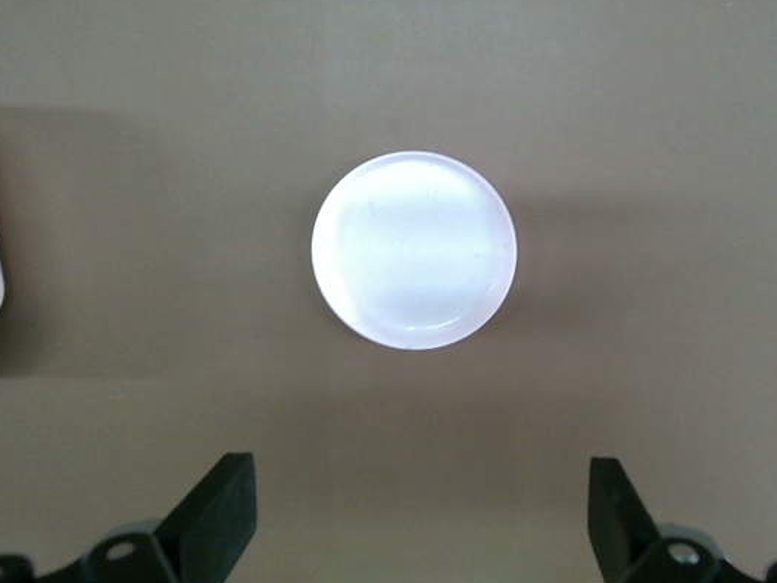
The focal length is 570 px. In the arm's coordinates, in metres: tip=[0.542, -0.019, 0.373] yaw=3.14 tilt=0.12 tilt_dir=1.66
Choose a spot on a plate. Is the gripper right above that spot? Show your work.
Plate: pixel (414, 242)
Spot straight below the gripper: (445, 232)
Offset right in the picture ≈ -0.028 m
Offset up in the picture ≈ -0.009 m
Picture right, in the arm's axes = (cos(yaw), sin(yaw)) = (cos(3.14), sin(3.14)) = (-1.000, 0.002)
Picture up, in the arm's axes = (-sin(yaw), cos(yaw)) = (-0.002, -1.000)
Move = offset right * picture right + offset up * picture up = -0.028 * (-1.000, 0.002) + (-0.009) * (-0.002, -1.000) = (0.028, 0.009) m
Goal = tip + move = (0.542, -0.019) + (0.028, 0.009) = (0.570, -0.010) m
Distance to move = sqrt(0.028^2 + 0.009^2) = 0.029 m
Lined up (within 0.02 m)? 0.029 >= 0.02, so no
